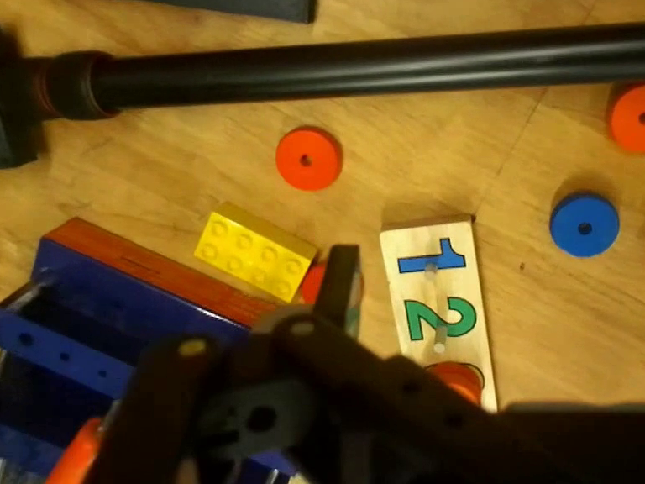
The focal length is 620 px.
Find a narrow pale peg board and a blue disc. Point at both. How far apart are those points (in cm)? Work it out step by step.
Narrow pale peg board: at (414, 243), depth ≈ 35.5 cm
Blue disc: at (586, 215), depth ≈ 34.1 cm
Difference in the image plane ≈ 9.7 cm
Depth difference = 35.5 - 34.1 = 1.4 cm
Straight-line distance = √(difference in the image plane² + depth difference²) = √(9.7² + 1.4²) = 9.8 cm
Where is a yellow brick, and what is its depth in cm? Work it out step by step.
Position in the image: (246, 247)
Edge pixels: (205, 226), (303, 274)
Size in pixels = √((303 - 205)² + (274 - 226)²) = 109 px
True size ≈ 6.2 cm
Depth = focal length × true size / size in pixels = 620 × 6.2 / 109 = 35.3 cm
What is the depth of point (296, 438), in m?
0.115
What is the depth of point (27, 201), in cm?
38.4
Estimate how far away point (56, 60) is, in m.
0.321
